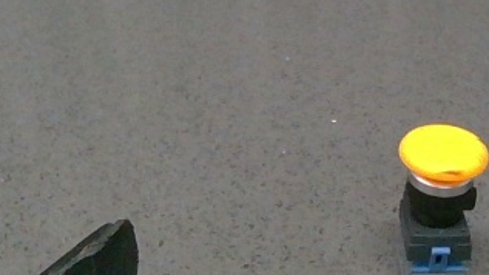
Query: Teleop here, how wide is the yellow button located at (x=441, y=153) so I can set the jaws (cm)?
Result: 3.8
